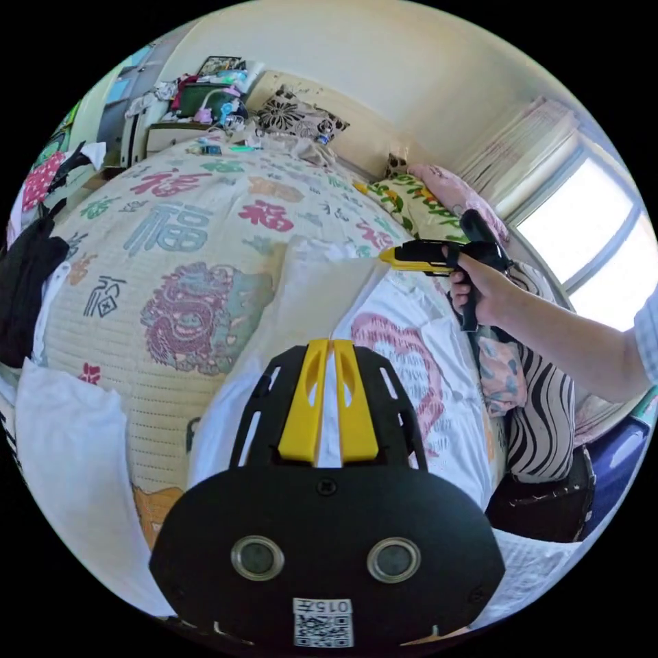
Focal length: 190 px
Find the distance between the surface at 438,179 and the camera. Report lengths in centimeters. Around 84.7 cm
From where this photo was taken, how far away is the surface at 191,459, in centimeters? Around 12.5 cm
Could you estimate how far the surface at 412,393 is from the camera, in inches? Around 11.8 in
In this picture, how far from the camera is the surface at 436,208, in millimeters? Around 838 mm
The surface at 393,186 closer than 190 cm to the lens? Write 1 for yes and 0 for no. 1
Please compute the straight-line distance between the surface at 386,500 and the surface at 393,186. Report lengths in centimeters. Around 140.6 cm
